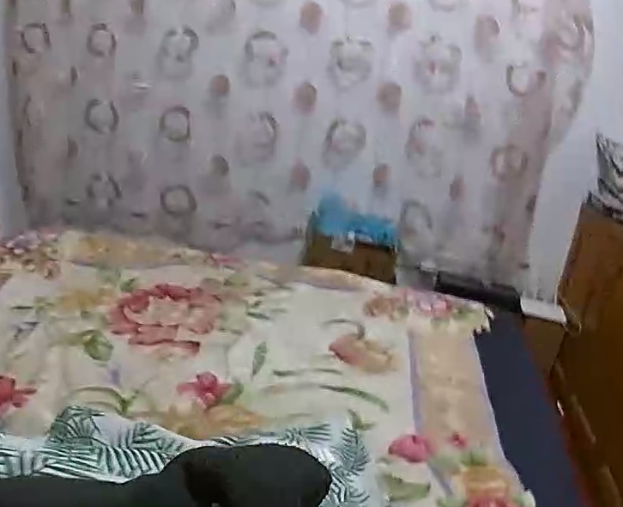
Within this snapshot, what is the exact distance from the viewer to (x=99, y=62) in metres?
1.35

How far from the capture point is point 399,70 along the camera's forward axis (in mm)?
1378

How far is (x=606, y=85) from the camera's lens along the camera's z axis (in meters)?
1.43

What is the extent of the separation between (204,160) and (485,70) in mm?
805

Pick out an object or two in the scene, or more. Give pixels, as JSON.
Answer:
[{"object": "palm-leaf print garment", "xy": [125, 445]}]

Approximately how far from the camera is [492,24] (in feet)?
4.39

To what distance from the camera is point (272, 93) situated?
1.39 meters

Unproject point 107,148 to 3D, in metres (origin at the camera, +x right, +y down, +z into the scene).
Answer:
(-0.552, -0.315, 1.413)

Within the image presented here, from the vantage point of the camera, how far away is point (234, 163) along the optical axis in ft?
4.72

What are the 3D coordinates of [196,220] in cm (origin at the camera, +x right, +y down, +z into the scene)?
(-31.4, -9.7, 147.9)

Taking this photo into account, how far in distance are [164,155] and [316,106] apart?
1.398 feet

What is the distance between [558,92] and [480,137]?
286mm

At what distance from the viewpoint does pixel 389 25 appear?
134.4 cm

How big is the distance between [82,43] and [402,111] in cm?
88.4

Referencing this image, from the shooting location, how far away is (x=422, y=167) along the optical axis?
4.766ft
